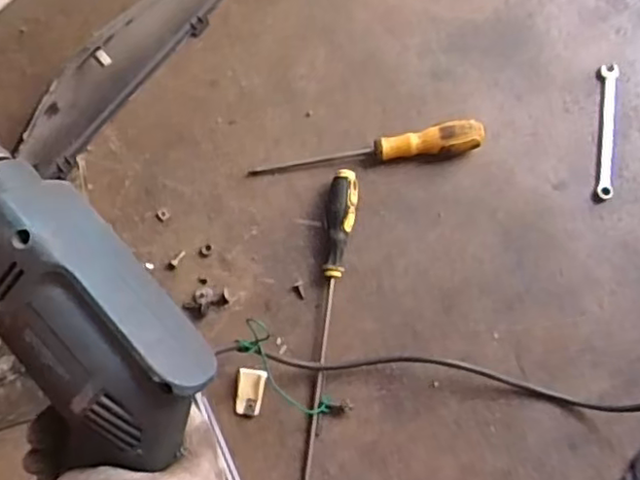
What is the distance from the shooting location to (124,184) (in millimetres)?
674

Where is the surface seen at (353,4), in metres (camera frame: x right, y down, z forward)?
(0.039, -0.273, 0.740)

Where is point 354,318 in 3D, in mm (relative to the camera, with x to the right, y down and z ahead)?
(35, 80, 652)

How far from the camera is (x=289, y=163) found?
686mm

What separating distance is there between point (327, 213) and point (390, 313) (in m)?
0.122

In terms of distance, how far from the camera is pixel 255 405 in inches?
24.65

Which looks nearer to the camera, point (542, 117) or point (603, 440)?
point (603, 440)

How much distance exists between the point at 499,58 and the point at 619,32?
5.80 inches

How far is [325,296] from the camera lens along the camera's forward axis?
652 millimetres

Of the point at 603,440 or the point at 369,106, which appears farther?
the point at 369,106

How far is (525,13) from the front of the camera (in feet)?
2.454

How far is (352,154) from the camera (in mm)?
692

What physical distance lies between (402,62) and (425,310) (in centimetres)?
28.6

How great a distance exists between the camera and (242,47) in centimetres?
71.9

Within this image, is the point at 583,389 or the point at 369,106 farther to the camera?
the point at 369,106

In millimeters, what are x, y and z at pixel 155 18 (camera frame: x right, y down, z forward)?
(-167, -224, 643)

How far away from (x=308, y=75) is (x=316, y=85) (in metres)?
0.016

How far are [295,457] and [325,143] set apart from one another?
0.326 meters

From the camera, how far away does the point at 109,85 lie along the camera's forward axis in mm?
650

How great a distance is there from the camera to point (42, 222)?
314mm

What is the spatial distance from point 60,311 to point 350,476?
0.399m
